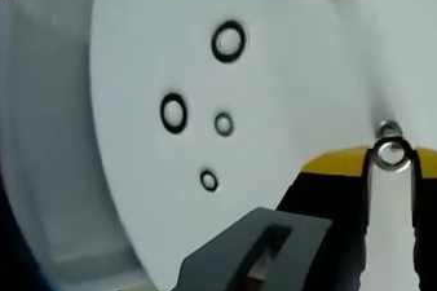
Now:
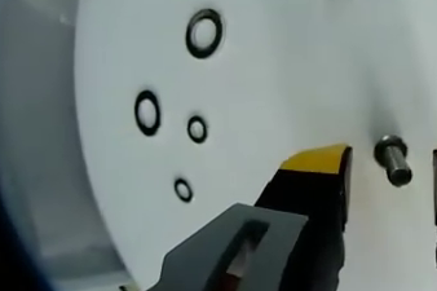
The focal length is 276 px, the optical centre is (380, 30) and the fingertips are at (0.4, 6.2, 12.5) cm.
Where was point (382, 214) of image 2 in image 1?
[389, 214]
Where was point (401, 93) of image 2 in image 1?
[399, 96]
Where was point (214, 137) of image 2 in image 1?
[240, 131]
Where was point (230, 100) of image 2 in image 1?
[255, 100]
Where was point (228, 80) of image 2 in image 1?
[252, 83]
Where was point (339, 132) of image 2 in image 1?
[353, 132]
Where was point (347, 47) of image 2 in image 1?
[354, 53]
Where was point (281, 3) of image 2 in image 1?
[296, 16]
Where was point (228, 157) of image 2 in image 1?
[254, 148]
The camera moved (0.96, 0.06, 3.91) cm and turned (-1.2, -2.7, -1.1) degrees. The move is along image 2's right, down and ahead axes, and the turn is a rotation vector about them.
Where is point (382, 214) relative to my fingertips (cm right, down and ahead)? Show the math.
Match in image 1: (389, 214)
Lens distortion: too large to triangulate
Depth by eye ~ 13.7 cm
Right of the camera ~ 0.1 cm
Down from the camera ~ 10.9 cm
From the fingertips = (right, down, depth) - fingertips = (0.1, 10.9, 13.7) - (0.4, 6.2, 12.5) = (-0.3, 4.7, 1.2) cm
Between the fingers? no
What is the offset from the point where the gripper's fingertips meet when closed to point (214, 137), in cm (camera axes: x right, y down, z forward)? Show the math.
Match in image 1: (240, 131)
Lens distortion: too large to triangulate
Depth by eye ~ 14.4 cm
Right of the camera ~ -10.7 cm
Down from the camera ~ 6.9 cm
From the fingertips = (right, down, depth) - fingertips = (-10.7, 6.9, 14.4) - (0.4, 6.2, 12.5) = (-11.1, 0.7, 1.9) cm
Between the fingers? no
